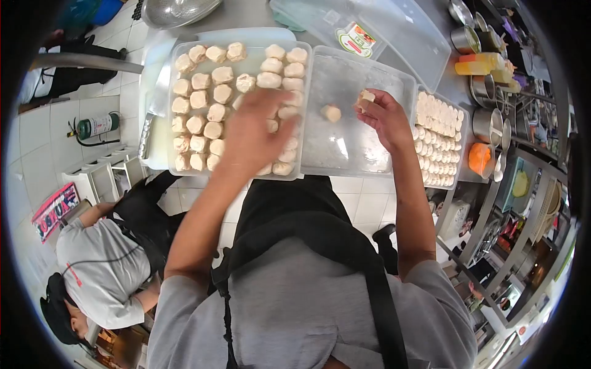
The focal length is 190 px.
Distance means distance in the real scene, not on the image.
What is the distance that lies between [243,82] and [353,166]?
0.341 metres

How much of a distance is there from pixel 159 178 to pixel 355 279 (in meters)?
1.179

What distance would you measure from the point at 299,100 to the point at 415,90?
12.87 inches

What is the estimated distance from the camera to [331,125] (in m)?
0.437

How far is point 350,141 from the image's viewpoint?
464mm

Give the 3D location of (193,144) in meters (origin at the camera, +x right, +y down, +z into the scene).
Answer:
(-0.209, -0.076, 0.349)

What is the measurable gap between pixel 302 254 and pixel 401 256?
0.801ft

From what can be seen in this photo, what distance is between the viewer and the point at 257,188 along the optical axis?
2.381 feet

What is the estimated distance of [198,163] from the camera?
1.206 feet

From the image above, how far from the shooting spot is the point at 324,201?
0.668 m

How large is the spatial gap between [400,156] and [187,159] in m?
0.448

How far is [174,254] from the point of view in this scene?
0.267 meters

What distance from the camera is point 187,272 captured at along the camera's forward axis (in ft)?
0.819

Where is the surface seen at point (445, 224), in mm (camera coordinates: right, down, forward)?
(1015, 297, 938)

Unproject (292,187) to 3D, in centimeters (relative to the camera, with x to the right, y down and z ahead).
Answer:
(-0.7, 2.7, 72.0)

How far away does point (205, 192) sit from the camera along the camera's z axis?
0.267m

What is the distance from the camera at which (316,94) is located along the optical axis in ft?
1.293
